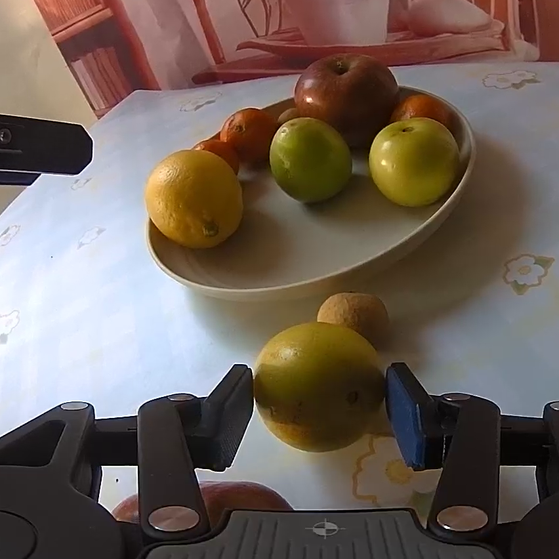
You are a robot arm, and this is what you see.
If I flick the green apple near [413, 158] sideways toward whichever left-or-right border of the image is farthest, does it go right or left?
left
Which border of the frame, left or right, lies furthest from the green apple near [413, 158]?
left
